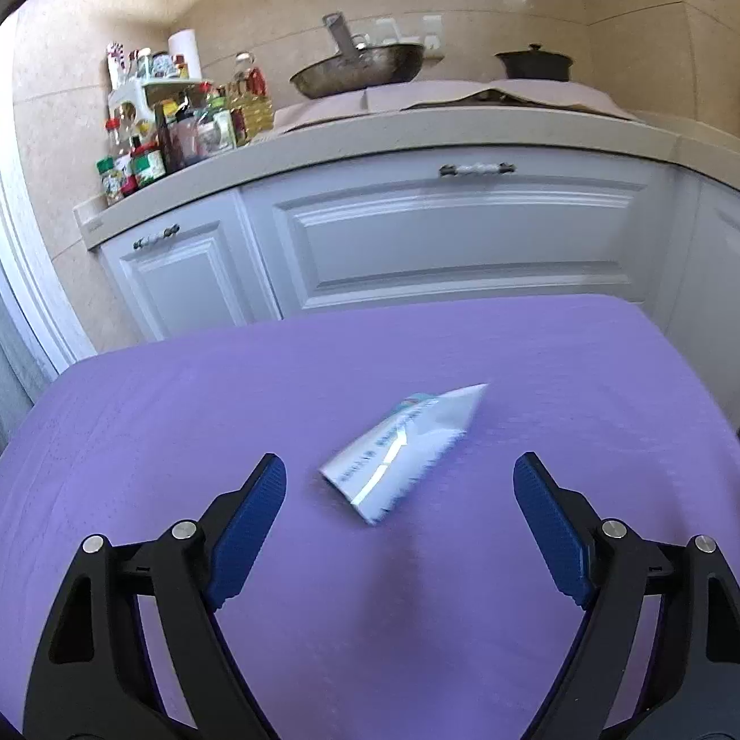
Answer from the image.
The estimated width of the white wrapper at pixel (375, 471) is 1.3 in.
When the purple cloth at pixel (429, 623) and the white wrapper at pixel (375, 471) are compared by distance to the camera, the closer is the purple cloth.
